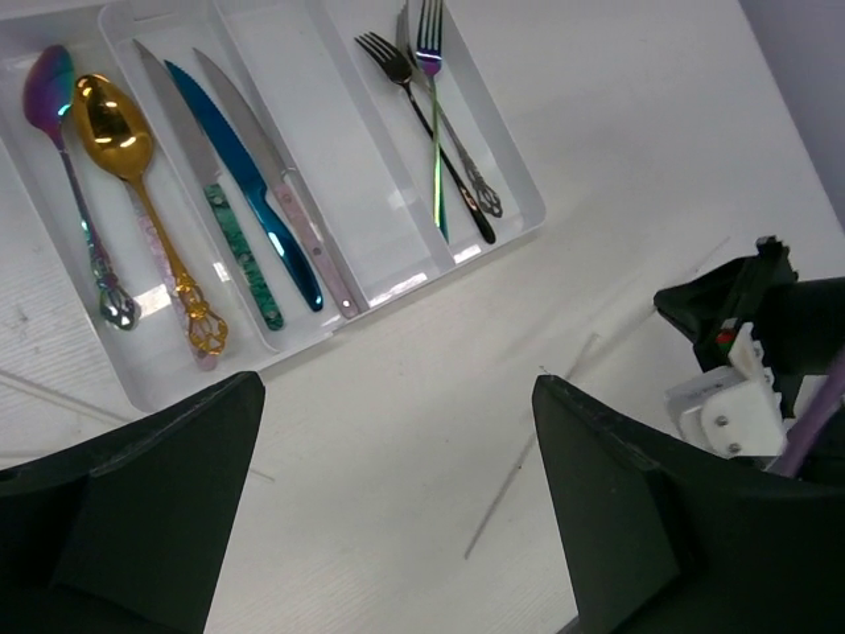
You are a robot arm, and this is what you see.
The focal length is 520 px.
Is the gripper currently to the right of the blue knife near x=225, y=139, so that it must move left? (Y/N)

Y

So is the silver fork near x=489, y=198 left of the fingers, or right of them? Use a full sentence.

With respect to the fingers, the silver fork near x=489, y=198 is located on the right.

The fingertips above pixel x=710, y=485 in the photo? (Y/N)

Y.

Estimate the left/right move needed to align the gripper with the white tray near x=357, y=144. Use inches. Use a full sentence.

Compared with the fingertips, the white tray near x=357, y=144 sits off to the side by 2 inches to the left.

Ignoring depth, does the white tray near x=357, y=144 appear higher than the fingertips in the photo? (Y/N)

Y.

